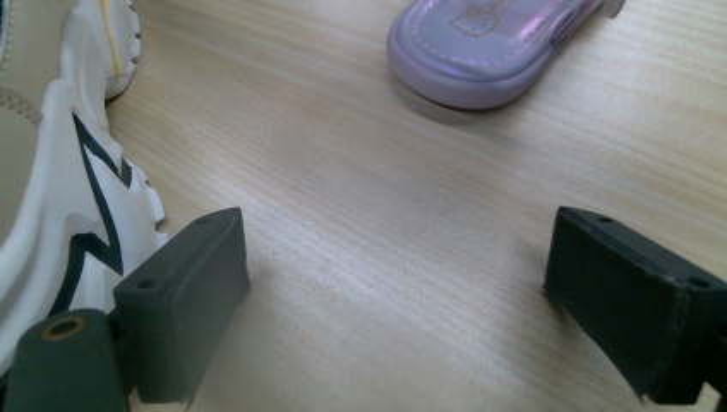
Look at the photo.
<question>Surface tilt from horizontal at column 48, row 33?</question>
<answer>80 degrees</answer>
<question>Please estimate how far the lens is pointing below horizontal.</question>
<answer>62 degrees</answer>
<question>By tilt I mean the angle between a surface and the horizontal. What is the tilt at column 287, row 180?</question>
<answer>0 degrees</answer>
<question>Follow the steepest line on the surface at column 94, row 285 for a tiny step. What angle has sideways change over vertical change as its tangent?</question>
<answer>37 degrees</answer>
